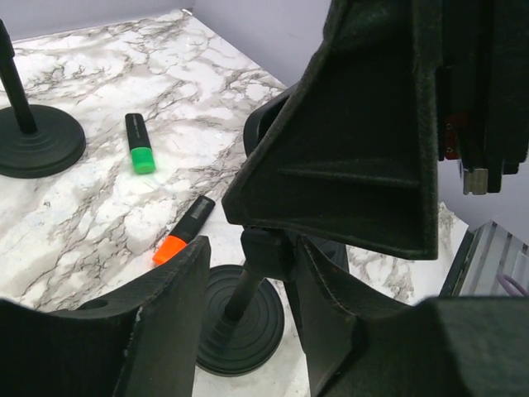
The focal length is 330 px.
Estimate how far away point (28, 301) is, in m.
0.298
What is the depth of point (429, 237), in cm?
8.8
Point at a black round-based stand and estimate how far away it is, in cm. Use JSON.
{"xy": [41, 153], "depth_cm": 37.2}
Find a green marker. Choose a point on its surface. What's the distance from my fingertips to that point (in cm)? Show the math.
Where the fingertips would meet: at (252, 243), depth ≈ 14.9 cm
Green marker: at (140, 149), depth ≈ 41.9 cm
Ahead = object depth - fingertip depth = 41.9 - 14.9 = 27.0 cm
Right of the fingertips ≈ -15.7 cm
Down from the fingertips ≈ -8.8 cm
Distance = √(ahead² + right² + down²) = √(27.0² + (-15.7)² + (-8.8)²) = 32.4 cm
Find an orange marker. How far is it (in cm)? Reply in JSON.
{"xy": [195, 217], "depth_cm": 38.5}
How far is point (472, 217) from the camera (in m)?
0.569
